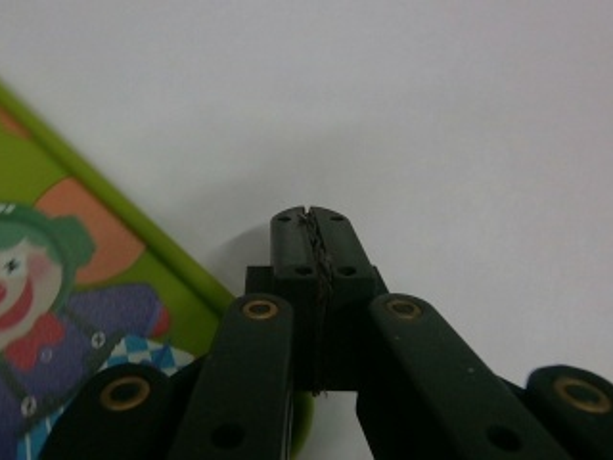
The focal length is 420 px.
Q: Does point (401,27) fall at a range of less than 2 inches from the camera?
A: no
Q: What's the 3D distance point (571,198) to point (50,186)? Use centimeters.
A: Best guess: 15.6 centimeters.
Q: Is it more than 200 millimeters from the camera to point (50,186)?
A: no
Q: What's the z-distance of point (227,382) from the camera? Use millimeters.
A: Approximately 53 millimeters.
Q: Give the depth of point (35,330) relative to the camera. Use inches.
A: That's 3.4 inches.
